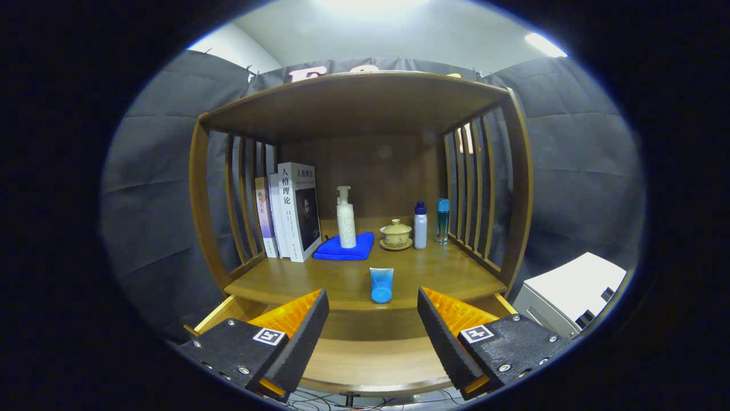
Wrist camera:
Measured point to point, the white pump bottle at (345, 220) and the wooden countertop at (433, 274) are 0.26 m apart.
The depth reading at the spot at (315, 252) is 0.49 m.
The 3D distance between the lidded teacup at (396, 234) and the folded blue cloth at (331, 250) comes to 0.17 m.
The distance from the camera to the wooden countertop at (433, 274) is 0.34 m.
